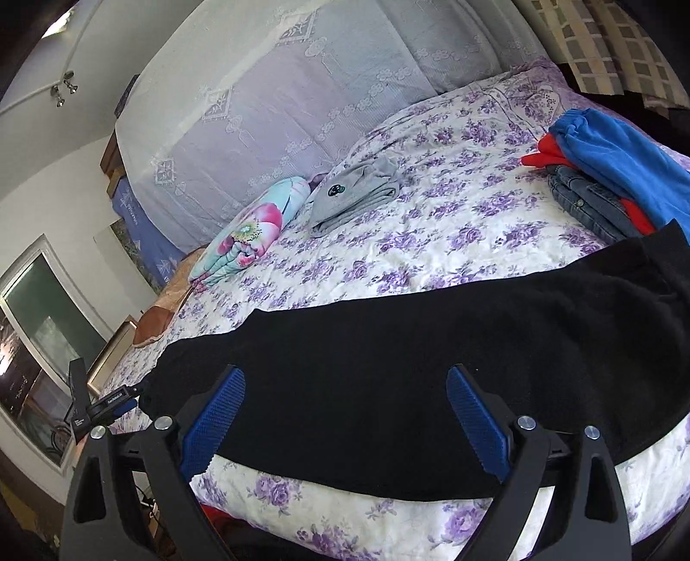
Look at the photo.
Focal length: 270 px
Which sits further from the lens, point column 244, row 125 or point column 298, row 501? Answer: point column 244, row 125
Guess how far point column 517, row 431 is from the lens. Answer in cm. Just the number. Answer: 6.2
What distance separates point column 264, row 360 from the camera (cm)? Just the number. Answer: 31.3
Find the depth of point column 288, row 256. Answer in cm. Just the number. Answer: 63.0
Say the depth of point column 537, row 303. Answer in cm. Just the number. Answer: 15.6
